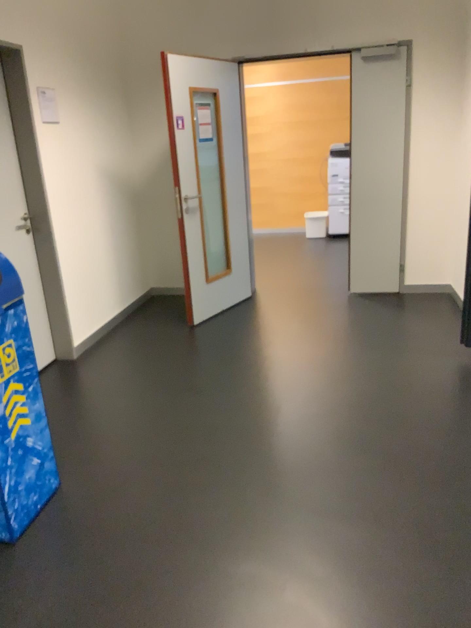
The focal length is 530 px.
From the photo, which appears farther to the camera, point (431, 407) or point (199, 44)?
point (199, 44)

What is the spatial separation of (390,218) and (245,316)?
153cm

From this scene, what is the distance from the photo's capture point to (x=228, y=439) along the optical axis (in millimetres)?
2580

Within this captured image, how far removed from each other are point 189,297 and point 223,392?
1.27 m

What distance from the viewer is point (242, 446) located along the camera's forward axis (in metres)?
2.51

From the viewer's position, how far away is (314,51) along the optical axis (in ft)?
13.9

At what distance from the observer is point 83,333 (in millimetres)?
3865

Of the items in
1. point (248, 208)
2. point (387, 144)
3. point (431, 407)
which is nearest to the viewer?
point (431, 407)

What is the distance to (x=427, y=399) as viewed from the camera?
2.77m

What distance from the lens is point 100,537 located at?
1980 millimetres

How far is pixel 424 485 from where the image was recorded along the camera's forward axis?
2.12 metres

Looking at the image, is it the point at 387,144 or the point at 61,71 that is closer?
the point at 61,71

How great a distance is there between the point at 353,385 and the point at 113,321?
2178mm

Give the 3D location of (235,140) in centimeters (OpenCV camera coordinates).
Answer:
(1, -141, 445)

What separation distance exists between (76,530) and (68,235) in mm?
2172

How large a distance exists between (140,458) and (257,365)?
115 centimetres

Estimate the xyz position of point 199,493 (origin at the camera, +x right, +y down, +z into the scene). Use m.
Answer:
(-0.15, 0.77, 2.19)

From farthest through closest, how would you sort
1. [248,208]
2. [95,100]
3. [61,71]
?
[248,208], [95,100], [61,71]

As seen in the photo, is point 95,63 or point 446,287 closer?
point 95,63

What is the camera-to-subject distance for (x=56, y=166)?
11.4ft

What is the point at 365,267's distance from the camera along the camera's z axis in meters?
4.70

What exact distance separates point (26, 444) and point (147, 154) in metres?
3.45

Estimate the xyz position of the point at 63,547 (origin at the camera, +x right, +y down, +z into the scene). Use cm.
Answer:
(-63, 89, 195)
